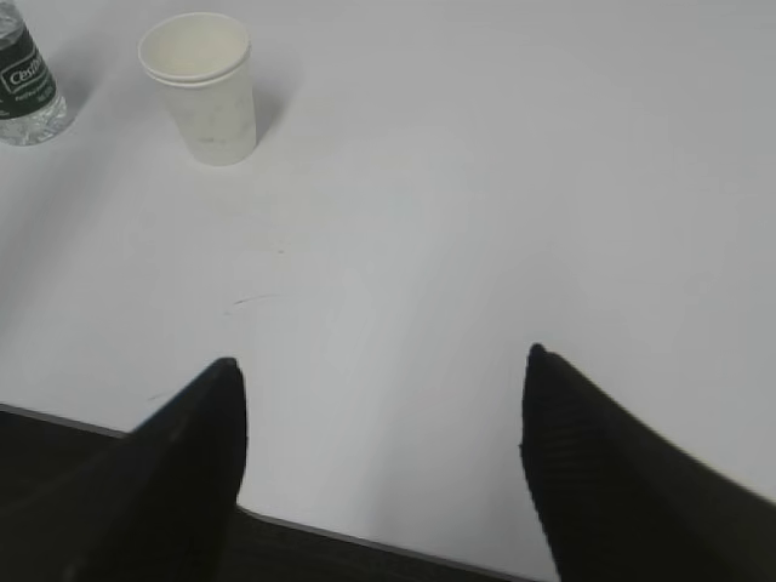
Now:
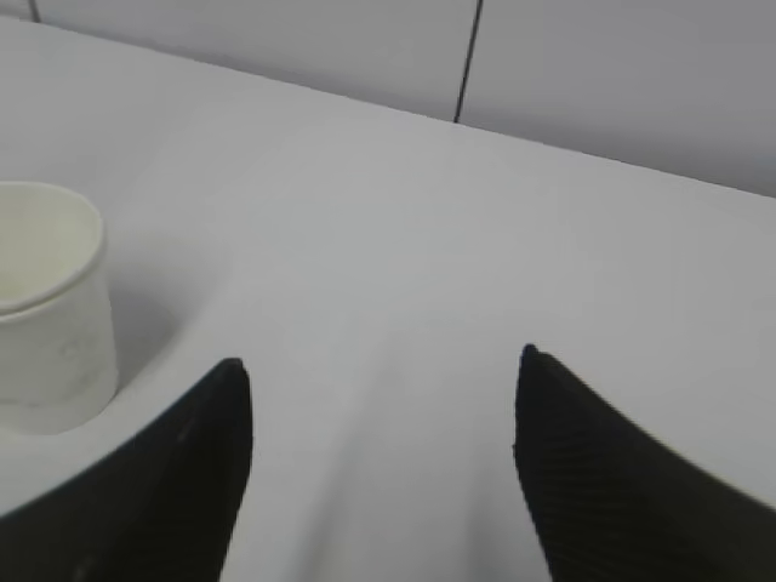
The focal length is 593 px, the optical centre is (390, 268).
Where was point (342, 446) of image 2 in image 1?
[404, 166]
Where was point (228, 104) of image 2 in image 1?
out of view
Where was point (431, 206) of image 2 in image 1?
[450, 20]
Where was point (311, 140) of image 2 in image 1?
out of view
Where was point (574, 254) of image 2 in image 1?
[555, 44]
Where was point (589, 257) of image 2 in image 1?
[566, 45]
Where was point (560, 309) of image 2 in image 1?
[541, 81]
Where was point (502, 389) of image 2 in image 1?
[499, 131]
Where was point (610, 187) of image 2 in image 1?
out of view
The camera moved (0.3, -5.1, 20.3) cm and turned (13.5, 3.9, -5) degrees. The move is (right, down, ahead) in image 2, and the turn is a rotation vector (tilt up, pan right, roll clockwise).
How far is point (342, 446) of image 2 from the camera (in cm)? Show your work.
In image 1: (404, 166)
Lens distortion: small
Without the rotation = (404, 166) rotated by (-13.5, -3.9, 5) degrees = (366, 306)
Disparity in y = 306 − 446 = -140 px
Pixels from centre = 306 − 268 = 38 px
Depth = (focal length × move down − pixels from centre × move ahead) ÷ disparity = (593 × (-5.1) − 38 × 20.3) ÷ (-140) = (-3024.3 − 771.4) ÷ (-140) = -3795.7 ÷ (-140) = 27.1 cm
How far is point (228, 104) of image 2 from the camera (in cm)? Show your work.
In image 1: out of view, so can't triangulate
Estimated depth ≈ 50.8 cm
